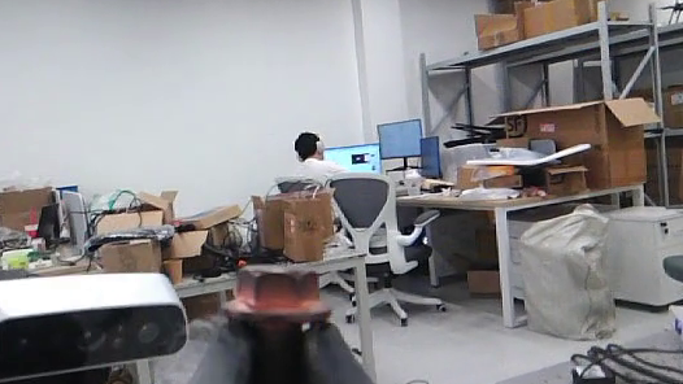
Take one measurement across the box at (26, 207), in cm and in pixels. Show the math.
True span ≈ 20.0 cm
Edges: (25, 190), (28, 225)
Span in pixels = √((28 - 25)² + (225 - 190)²) = 35 px
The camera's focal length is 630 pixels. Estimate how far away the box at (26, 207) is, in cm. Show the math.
Distance from the camera = focal length · true span / span in pixels = 630 · 20.0 / 35 = 360.0 cm
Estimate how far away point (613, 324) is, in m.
3.218
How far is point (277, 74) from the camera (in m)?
4.732
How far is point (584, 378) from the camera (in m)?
0.828
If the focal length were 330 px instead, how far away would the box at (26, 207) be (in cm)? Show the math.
Distance from the camera = focal length · true span / span in pixels = 330 · 20.0 / 35 = 188.6 cm
